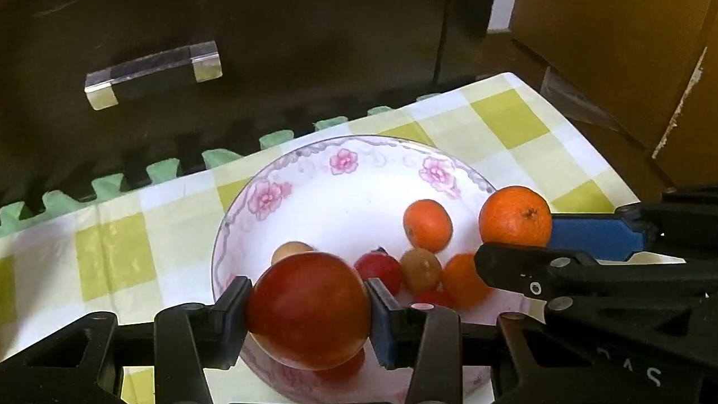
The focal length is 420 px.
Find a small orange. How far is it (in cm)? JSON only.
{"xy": [426, 220], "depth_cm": 24.0}
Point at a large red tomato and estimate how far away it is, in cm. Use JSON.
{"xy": [307, 307], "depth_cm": 12.3}
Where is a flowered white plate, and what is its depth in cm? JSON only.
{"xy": [339, 195], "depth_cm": 28.1}
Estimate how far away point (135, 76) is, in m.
0.241
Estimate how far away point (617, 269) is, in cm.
9.6
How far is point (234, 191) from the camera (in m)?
0.298
